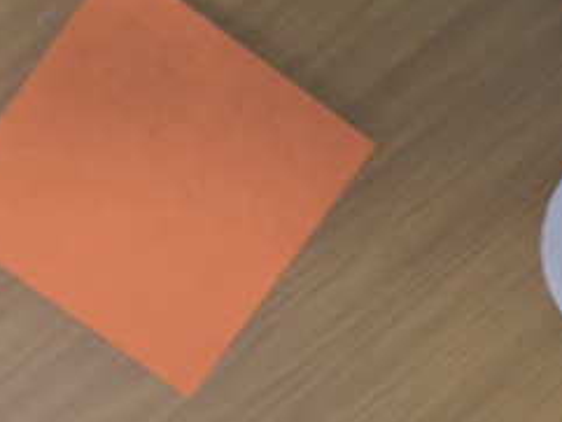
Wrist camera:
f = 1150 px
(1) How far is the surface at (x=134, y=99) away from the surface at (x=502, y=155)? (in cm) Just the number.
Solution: 7.0
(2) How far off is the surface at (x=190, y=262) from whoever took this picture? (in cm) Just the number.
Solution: 21.2
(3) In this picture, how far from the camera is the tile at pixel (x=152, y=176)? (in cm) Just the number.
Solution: 21.0
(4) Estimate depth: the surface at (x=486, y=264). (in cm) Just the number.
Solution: 22.2
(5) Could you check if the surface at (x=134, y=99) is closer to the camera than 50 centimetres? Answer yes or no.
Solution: yes
